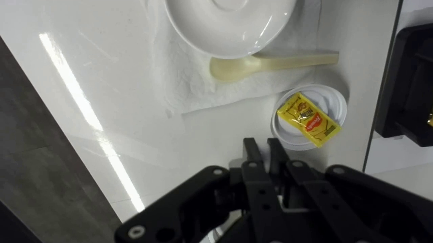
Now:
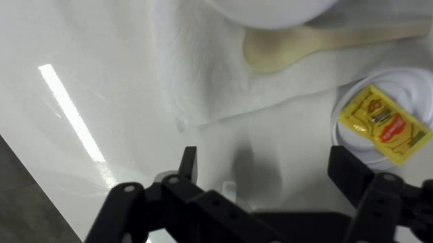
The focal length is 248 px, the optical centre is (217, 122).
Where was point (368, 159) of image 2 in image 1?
[299, 142]
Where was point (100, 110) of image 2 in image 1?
[116, 101]
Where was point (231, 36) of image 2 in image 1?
[203, 59]
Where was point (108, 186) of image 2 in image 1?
[119, 150]
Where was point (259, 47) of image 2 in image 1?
[221, 66]
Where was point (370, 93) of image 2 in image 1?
[299, 98]
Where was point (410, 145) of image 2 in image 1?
[325, 134]
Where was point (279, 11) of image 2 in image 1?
[232, 47]
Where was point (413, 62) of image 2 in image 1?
[328, 79]
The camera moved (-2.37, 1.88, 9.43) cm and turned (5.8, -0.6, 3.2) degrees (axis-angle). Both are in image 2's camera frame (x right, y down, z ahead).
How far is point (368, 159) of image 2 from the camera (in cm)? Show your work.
In image 1: (299, 142)
Lens distortion: small
Without the rotation = (299, 142) rotated by (-5.8, 0.6, -3.2) degrees = (305, 163)
Disparity in x = 305 − 368 = -63 px
Pixels from centre = 305 − 217 = 88 px
Depth = (focal length × move right − pixels from centre × move ahead) / disparity = (248 × (-2.37) − 88 × 9.43) / (-63) = (-587.76 − 829.84) / (-63) = -1417.6 / (-63) = 22.5 cm
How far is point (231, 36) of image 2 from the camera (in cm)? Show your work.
In image 1: (203, 59)
Lens distortion: small
Without the rotation = (203, 59) rotated by (-5.8, 0.6, -3.2) degrees = (203, 86)
Disparity in y = 86 − 36 = 50 px
Pixels from centre = 86 − 122 = -36 px
Depth = (focal length × move down − pixels from centre × move ahead) / disparity = (248 × 1.88 − (-36) × 9.43) / 50 = (466.24 − (-339.48)) / 50 = 805.72 / 50 = 16.1 cm
